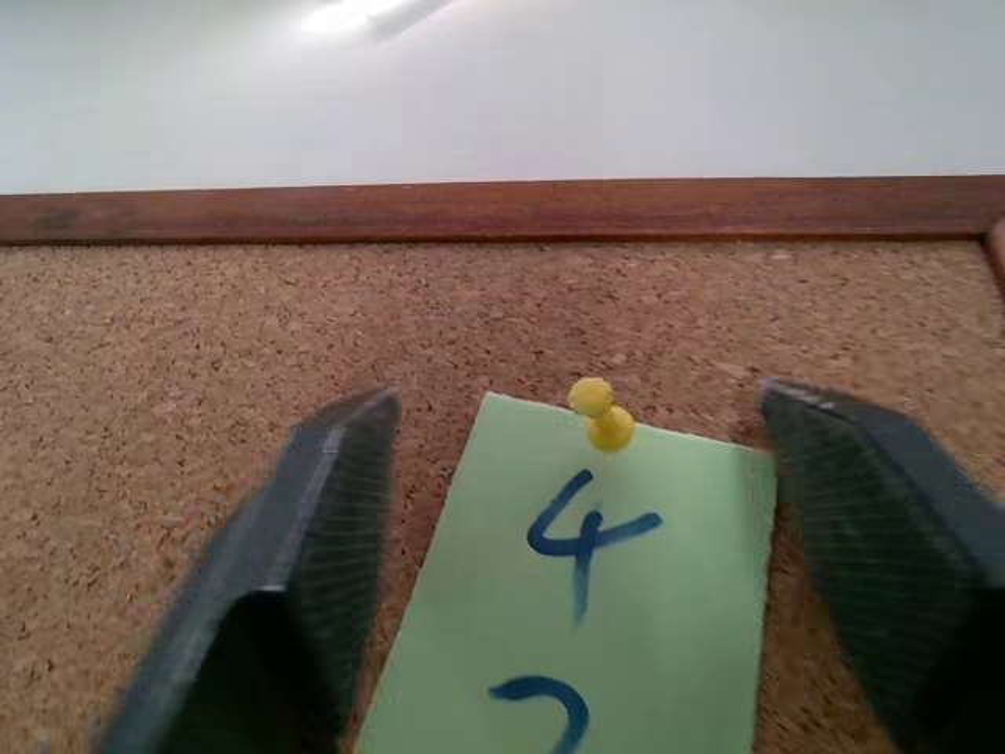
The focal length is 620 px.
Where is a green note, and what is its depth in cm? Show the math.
Pixel: (657, 647)
Endpoints: (421, 573), (762, 604)
Span in pixels = sqrt((762 - 421)^2 + (604 - 573)^2) = 342 px
Real span: about 5.2 cm
Distance = focal length * real span / span in pixels = 620 * 5.2 / 342 = 9.4 cm
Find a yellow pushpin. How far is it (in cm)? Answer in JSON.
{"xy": [591, 396], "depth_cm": 9.7}
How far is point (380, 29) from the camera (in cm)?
22.0
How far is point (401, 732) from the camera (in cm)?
8.7
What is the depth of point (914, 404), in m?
0.107
